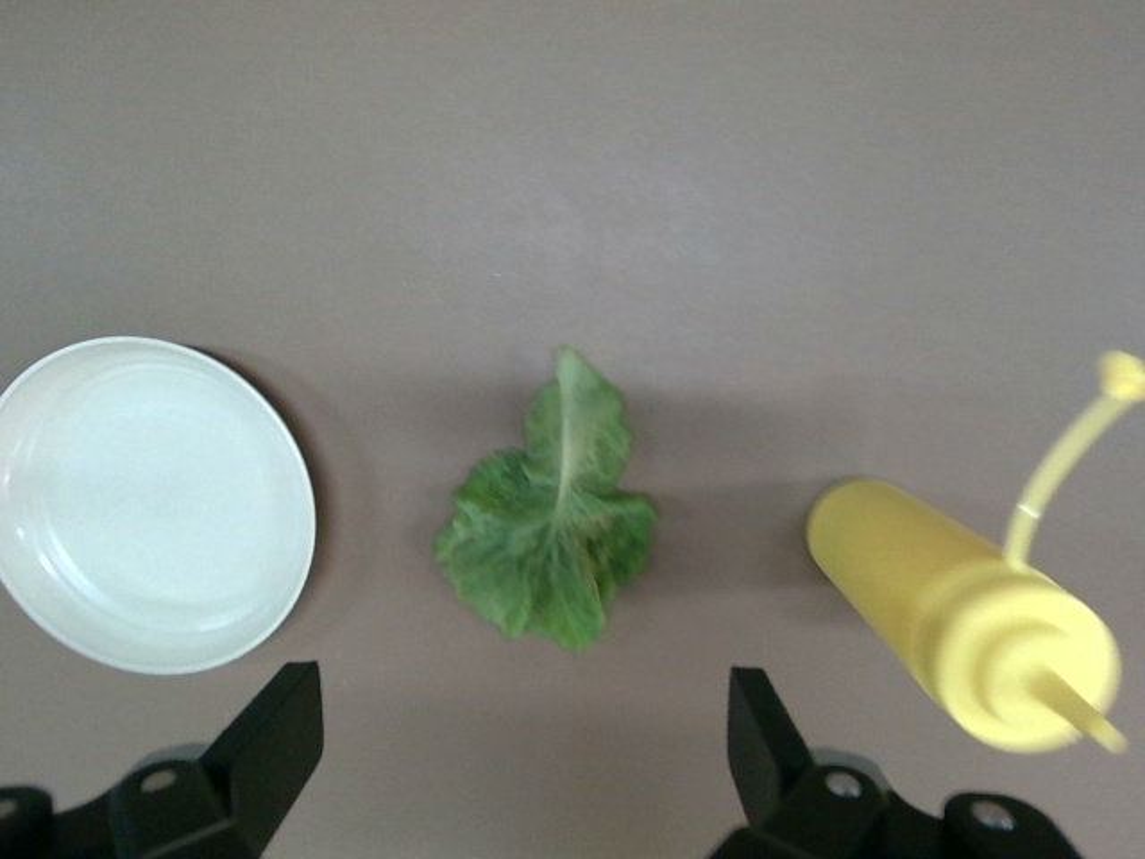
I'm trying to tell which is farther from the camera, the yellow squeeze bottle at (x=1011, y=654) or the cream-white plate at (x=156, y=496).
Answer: cream-white plate
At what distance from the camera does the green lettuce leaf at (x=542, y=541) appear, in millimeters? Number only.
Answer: 392
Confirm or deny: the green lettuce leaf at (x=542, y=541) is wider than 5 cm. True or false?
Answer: true
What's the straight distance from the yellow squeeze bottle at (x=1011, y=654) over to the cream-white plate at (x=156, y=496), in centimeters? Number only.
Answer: 43.6
